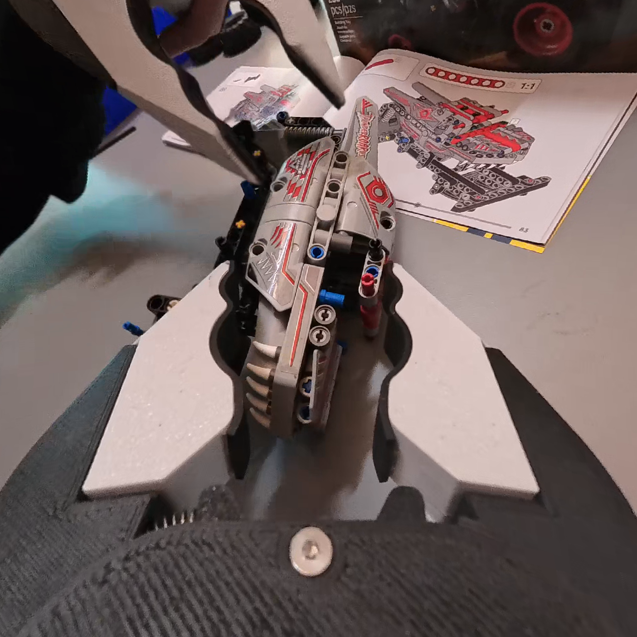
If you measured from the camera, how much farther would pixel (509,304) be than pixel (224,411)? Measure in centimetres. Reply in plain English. Looks like 9.1 centimetres.
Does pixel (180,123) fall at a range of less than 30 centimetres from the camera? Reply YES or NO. YES
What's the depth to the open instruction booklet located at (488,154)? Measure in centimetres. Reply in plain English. About 21.0 centimetres from the camera.
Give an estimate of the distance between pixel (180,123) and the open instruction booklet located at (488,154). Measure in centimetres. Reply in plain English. About 17.1 centimetres.
